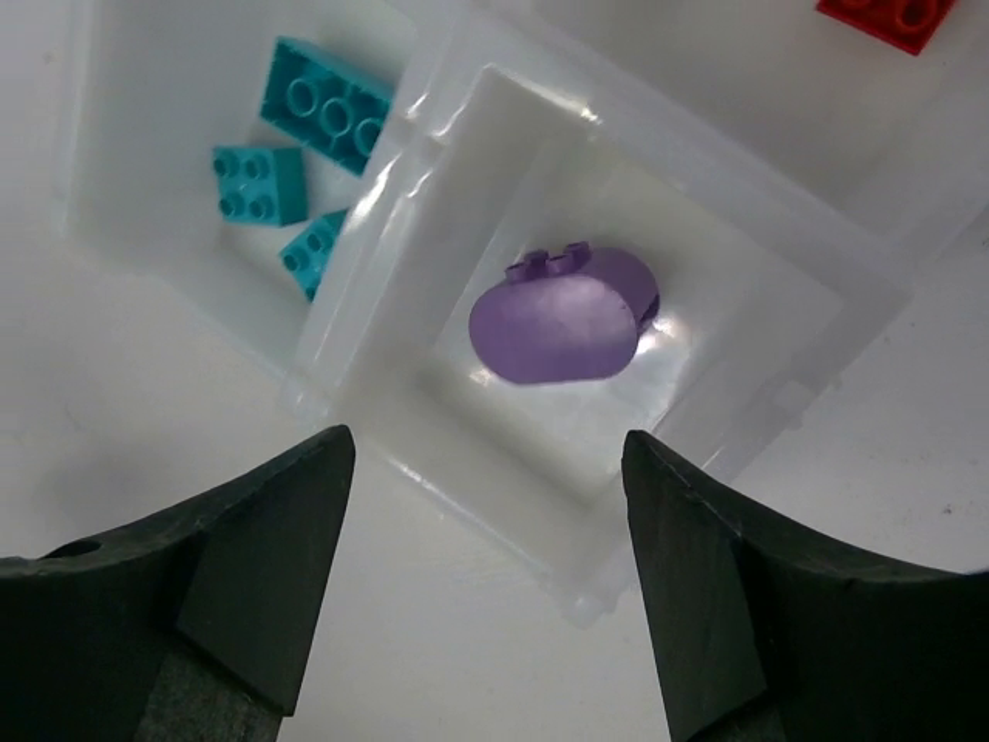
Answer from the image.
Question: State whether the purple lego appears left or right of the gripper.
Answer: right

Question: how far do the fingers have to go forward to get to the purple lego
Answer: 7 centimetres

